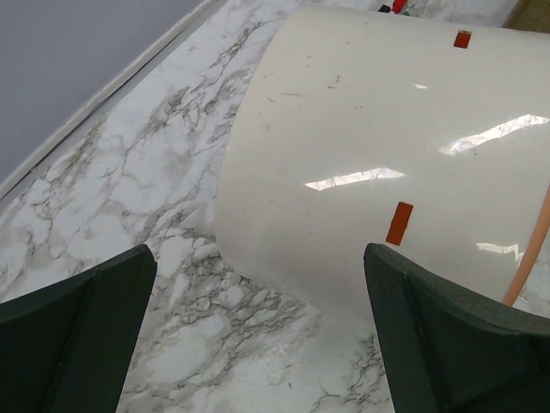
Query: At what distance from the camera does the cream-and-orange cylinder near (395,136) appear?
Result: 18.8 centimetres
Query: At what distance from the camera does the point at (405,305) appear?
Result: 10.2 centimetres
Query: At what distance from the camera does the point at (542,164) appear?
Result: 16.5 centimetres
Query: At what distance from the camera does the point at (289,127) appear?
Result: 20.6 centimetres
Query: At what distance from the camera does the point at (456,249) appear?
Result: 17.7 centimetres
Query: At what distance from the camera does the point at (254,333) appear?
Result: 41.9 centimetres
